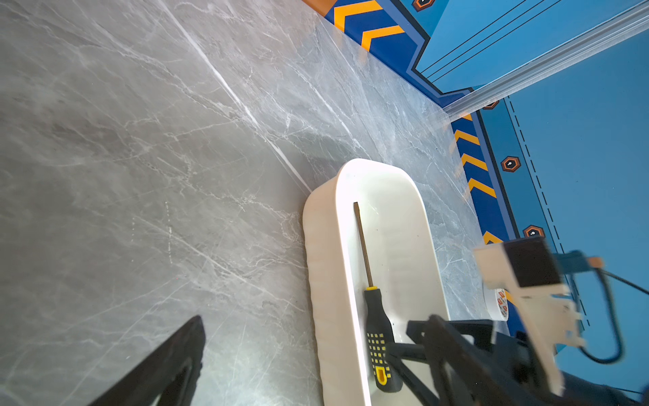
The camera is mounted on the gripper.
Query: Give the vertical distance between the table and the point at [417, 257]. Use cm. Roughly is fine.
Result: 4
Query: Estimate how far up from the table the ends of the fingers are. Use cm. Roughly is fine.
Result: 11
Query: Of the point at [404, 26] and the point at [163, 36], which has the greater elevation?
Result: point at [404, 26]
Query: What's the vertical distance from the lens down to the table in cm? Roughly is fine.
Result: 19
